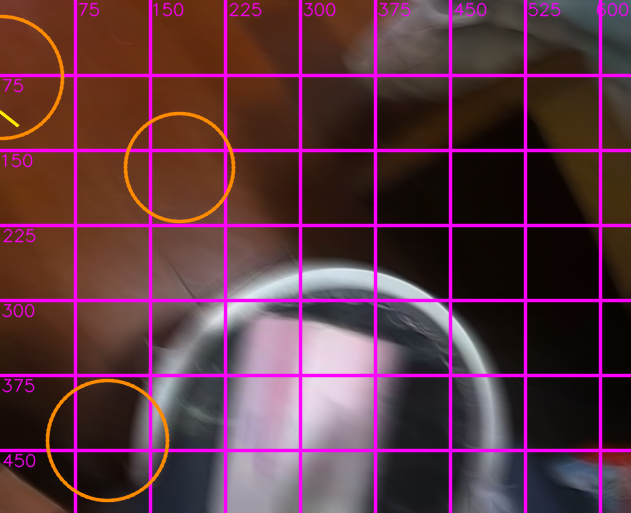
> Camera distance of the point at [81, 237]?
It's roughly 49.1 centimeters from the lens.
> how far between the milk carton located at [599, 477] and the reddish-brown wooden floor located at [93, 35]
About 66.7 centimeters apart.
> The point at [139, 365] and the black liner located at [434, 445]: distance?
Roughly 31.7 centimeters.
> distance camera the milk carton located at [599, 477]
17.4 centimeters.
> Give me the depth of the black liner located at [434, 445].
About 35.9 centimeters.
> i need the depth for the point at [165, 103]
Approximately 54.9 centimeters.
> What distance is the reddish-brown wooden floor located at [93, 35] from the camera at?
Estimated at 53.0 centimeters.
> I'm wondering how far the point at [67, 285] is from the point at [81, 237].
I get 5.4 centimeters.
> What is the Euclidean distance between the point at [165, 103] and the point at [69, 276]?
That's roughly 23.0 centimeters.
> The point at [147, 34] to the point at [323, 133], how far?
Roughly 26.9 centimeters in a straight line.
